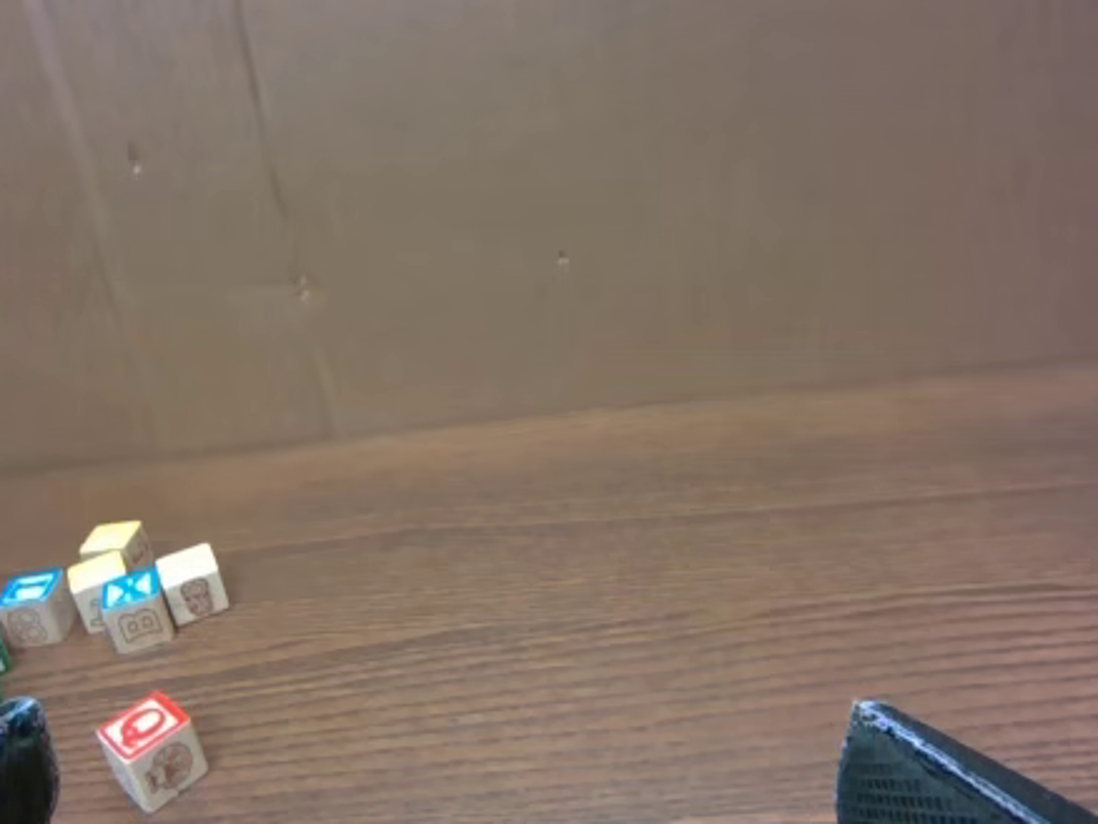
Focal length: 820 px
Does the red-lettered block seen at <151, 737> fit in 8 centimeters of space side to side?
[A] Yes
[B] No
A
